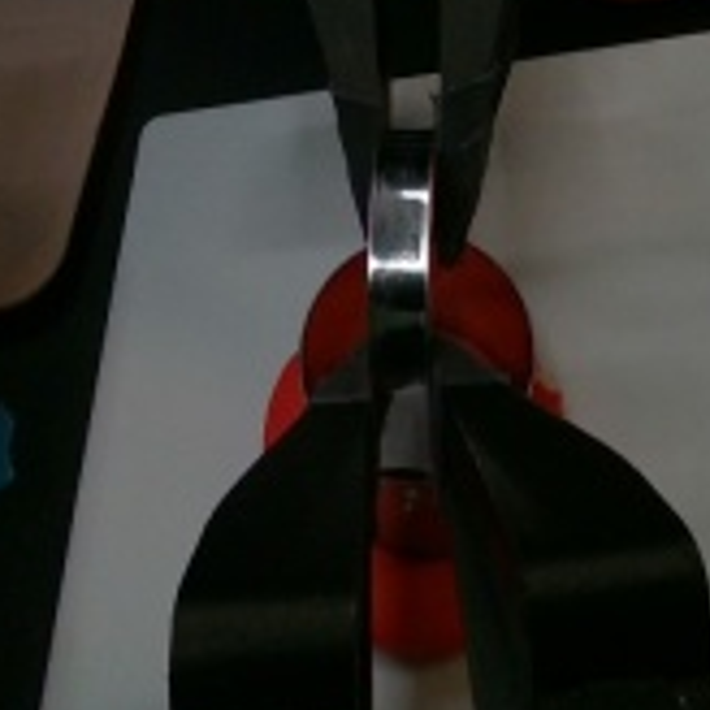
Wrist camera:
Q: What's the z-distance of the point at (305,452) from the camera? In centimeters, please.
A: Looks like 10 cm.
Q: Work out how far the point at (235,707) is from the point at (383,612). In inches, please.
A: Just about 4 in.
